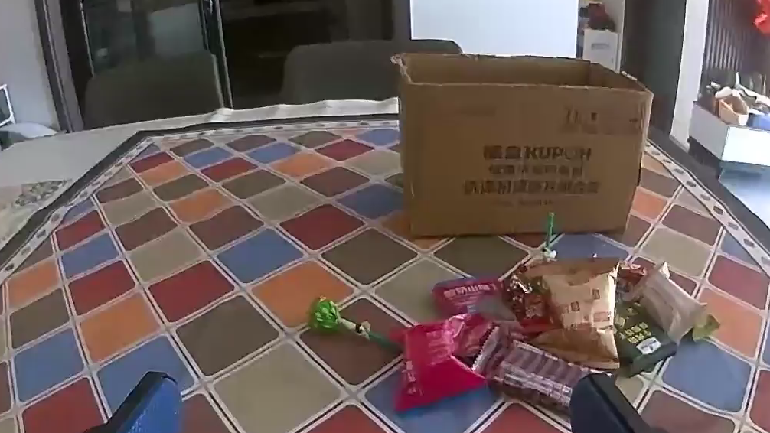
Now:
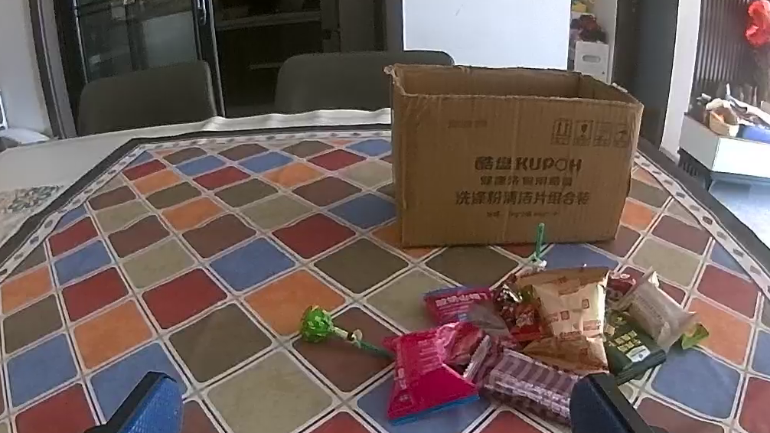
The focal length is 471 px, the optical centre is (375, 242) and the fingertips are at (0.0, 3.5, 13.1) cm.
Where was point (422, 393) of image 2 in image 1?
[431, 385]
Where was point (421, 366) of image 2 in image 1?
[429, 358]
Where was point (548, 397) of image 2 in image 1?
[558, 390]
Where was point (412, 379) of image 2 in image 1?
[420, 372]
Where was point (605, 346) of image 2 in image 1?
[615, 338]
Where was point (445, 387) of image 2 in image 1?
[454, 379]
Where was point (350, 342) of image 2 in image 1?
[358, 334]
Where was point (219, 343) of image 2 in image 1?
[225, 336]
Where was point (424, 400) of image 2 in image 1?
[432, 393]
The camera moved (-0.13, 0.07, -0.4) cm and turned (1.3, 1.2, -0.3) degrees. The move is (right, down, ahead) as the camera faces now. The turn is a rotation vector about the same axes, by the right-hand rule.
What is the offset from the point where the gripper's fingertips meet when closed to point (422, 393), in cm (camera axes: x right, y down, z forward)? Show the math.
Same point in image 1: (431, 385)
Lens distortion: small
Corrected for the turn = (431, 385) rotated by (-1.3, -1.2, 0.3) degrees = (421, 397)
Shift in y = 397 − 393 = 4 px, too small to triangulate
Estimated depth ≈ 28.0 cm
Right of the camera ≈ 2.9 cm
Down from the camera ≈ 9.3 cm
Offset = (right, down, depth) − fingertips = (2.9, 9.3, 28.0) − (0.0, 3.5, 13.1) = (2.9, 5.8, 14.9) cm
Between the fingers? no
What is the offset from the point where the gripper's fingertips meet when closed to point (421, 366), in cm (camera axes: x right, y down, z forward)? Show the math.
Same point in image 1: (429, 358)
Lens distortion: small
Corrected for the turn = (429, 358) rotated by (-1.3, -1.2, 0.3) degrees = (419, 369)
Shift in y = 369 − 366 = 3 px, too small to triangulate
Estimated depth ≈ 28.4 cm
Right of the camera ≈ 2.8 cm
Down from the camera ≈ 7.7 cm
Offset = (right, down, depth) − fingertips = (2.8, 7.7, 28.4) − (0.0, 3.5, 13.1) = (2.8, 4.2, 15.3) cm
Between the fingers? no
